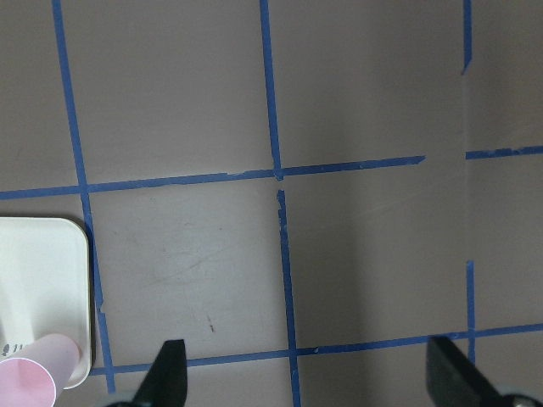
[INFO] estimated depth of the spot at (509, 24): 18.7 inches
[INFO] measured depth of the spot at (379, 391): 21.4 inches
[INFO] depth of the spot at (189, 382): 20.9 inches
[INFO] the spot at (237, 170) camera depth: 19.3 inches
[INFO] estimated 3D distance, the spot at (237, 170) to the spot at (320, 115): 4.8 inches
